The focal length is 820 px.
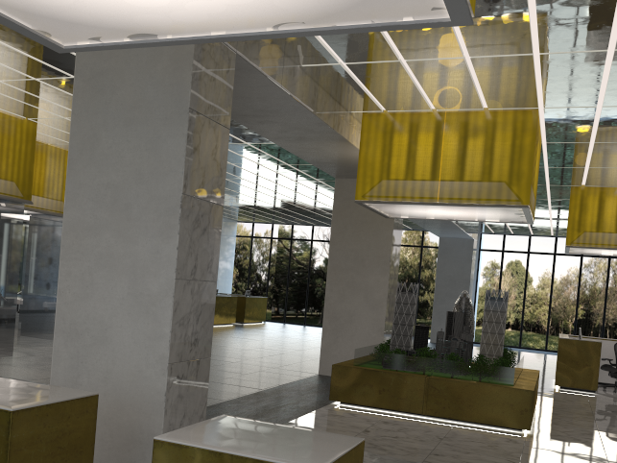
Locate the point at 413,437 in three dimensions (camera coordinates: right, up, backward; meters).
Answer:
(1.70, -3.49, -14.58)

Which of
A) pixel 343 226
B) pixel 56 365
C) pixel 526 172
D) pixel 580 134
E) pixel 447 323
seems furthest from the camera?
pixel 343 226

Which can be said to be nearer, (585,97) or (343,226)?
(585,97)

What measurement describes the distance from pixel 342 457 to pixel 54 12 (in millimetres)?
3922

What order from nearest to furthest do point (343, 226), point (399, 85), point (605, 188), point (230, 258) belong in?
point (399, 85)
point (343, 226)
point (605, 188)
point (230, 258)

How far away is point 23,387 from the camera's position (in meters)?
7.71

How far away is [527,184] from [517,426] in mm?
4425

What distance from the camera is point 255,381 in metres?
19.8

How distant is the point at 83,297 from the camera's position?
982cm

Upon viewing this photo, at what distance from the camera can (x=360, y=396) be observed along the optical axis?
17.2m

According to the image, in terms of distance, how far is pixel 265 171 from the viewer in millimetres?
26849

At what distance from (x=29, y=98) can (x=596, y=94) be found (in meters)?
10.5

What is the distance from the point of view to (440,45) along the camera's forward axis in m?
12.5

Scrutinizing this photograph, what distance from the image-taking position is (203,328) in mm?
10480

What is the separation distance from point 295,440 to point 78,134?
5150 mm

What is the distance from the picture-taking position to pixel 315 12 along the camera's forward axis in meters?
5.50

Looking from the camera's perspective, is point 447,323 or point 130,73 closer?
point 130,73

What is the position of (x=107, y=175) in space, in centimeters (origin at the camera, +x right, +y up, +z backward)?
(-241, 71, -987)

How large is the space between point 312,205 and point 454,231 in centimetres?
681

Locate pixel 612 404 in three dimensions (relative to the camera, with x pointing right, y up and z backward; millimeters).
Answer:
(7504, -4501, -23519)

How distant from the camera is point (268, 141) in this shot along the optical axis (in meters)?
21.1

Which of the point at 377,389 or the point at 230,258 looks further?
the point at 230,258

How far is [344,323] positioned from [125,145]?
14.0m
